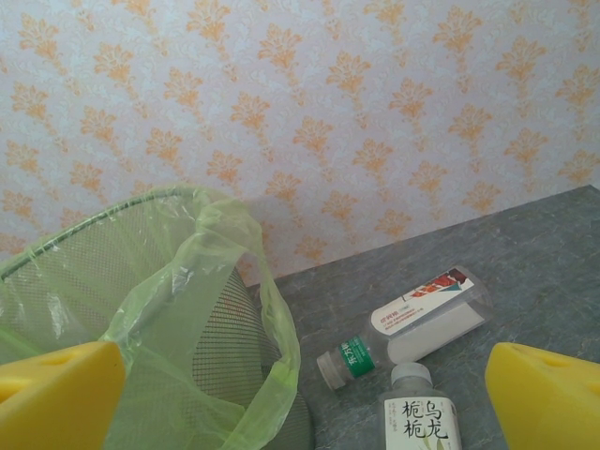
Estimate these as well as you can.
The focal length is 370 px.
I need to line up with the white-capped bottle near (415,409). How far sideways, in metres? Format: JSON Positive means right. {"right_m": 0.101}
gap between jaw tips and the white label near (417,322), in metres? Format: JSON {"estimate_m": 0.335}
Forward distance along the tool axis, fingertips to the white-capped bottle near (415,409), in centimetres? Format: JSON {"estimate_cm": 15.4}
